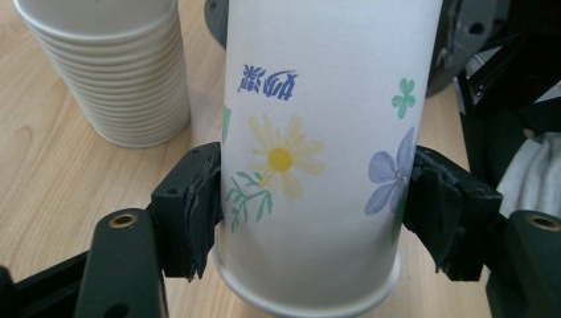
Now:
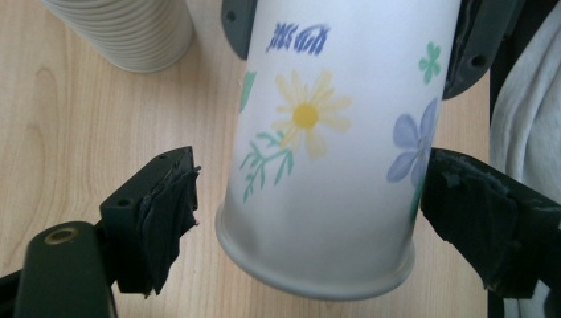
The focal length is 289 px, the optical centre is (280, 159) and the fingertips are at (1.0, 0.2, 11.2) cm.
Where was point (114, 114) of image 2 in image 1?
[80, 182]
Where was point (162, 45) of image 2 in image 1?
[153, 120]
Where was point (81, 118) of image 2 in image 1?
[41, 181]
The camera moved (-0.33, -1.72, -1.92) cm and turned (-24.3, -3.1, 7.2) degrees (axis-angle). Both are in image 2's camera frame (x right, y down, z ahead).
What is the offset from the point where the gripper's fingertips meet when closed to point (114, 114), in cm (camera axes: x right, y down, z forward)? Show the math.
Match in image 1: (80, 182)
Lens distortion: small
Without the rotation = (80, 182) rotated by (24.3, 3.1, -7.2) degrees = (92, 82)
Shift in y = 82 - 114 = -32 px
Pixels from centre = 82 - 159 = -77 px
Depth = (focal length * move down - pixels from centre * move ahead) / shift = (289 * (-1.72) - (-77) * (-1.92)) / (-32) = (-497.08 - 147.84) / (-32) = -644.92 / (-32) = 20.2 cm
Right of the camera = (x - centre x) * depth / focal length = (114 - 280) * 20.2 / 289 = -11.6 cm
Down from the camera = (y - centre y) * depth / focal length = (114 - 159) * 20.2 / 289 = -3.1 cm
From the fingertips = (right, down, depth) - fingertips = (-11.6, -3.1, 20.2) - (1.0, 0.2, 11.2) = (-12.6, -3.3, 9.0) cm
Would closing now pinch that exact spot? no
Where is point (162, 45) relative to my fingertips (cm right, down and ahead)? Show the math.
Match in image 1: (153, 120)
Lens distortion: small
Without the rotation = (153, 120) rotated by (24.3, 3.1, -7.2) degrees = (141, 1)
Shift in y = 1 - 45 = -44 px
Pixels from centre = 1 - 159 = -158 px
Depth = (focal length * move down - pixels from centre * move ahead) / shift = (289 * (-1.72) - (-158) * (-1.92)) / (-44) = (-497.08 - 303.36) / (-44) = -800.44 / (-44) = 18.2 cm
Right of the camera = (x - centre x) * depth / focal length = (162 - 280) * 18.2 / 289 = -7.4 cm
Down from the camera = (y - centre y) * depth / focal length = (45 - 159) * 18.2 / 289 = -7.2 cm
From the fingertips = (right, down, depth) - fingertips = (-7.4, -7.2, 18.2) - (1.0, 0.2, 11.2) = (-8.4, -7.4, 7.0) cm
Would closing now pinch that exact spot? no
